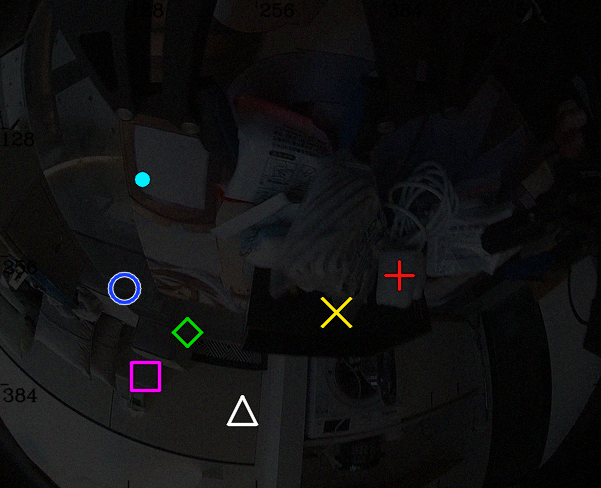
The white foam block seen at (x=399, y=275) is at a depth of thirteen centimetres.
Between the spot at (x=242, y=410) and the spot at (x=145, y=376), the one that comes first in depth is the spot at (x=145, y=376).
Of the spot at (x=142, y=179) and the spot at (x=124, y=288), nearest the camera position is the spot at (x=142, y=179).
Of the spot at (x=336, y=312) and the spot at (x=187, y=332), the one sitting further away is the spot at (x=187, y=332).
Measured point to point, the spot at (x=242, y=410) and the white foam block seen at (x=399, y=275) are one hundred sixty-seven centimetres apart.
